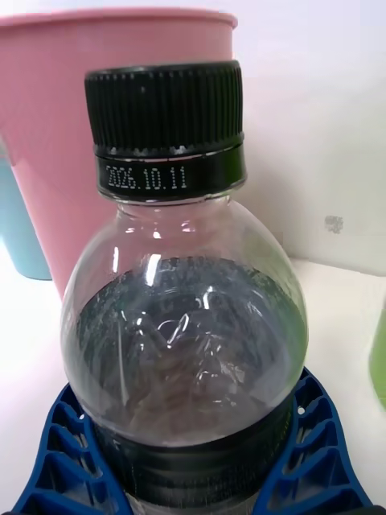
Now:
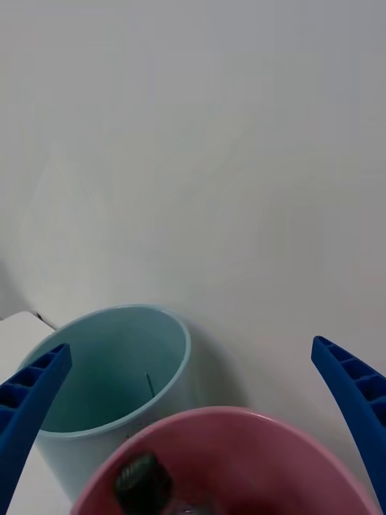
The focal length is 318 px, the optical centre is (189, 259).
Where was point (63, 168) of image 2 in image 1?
out of view
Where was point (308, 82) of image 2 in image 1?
out of view
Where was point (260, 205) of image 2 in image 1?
out of view
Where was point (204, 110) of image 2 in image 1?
out of view
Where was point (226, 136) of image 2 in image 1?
out of view
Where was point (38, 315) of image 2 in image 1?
out of view
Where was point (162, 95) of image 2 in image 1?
out of view
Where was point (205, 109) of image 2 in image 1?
out of view
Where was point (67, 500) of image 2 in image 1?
out of view
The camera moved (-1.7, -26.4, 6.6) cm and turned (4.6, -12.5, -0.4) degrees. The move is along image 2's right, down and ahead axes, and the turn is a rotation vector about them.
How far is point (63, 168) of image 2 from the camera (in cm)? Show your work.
In image 1: out of view, so can't triangulate
Estimated depth ≈ 38.0 cm
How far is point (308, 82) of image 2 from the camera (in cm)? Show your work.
In image 1: out of view, so can't triangulate
Estimated depth ≈ 17.1 cm
